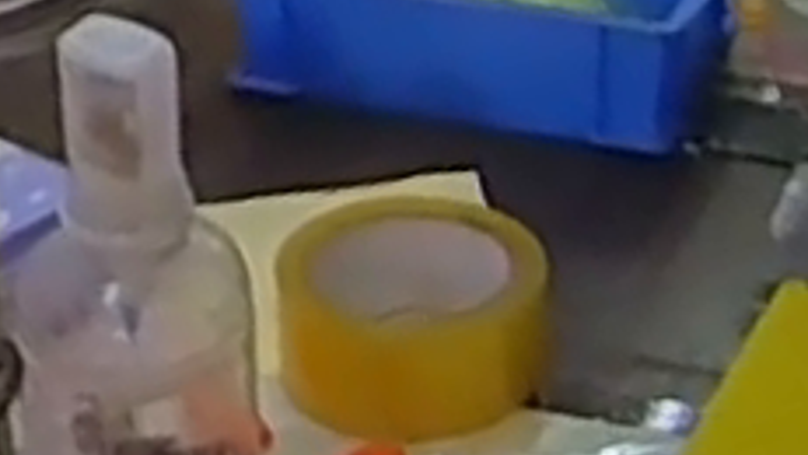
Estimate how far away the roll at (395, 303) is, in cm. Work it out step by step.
Opposite edges: (277, 319), (548, 319)
Physical size ≈ 11.0 cm
Size in the image = 548 - 277 = 271 px
Focal length ≈ 2030 px
Depth = focal length × physical size / size in the image = 2030 × 11.0 / 271 = 82.4 cm
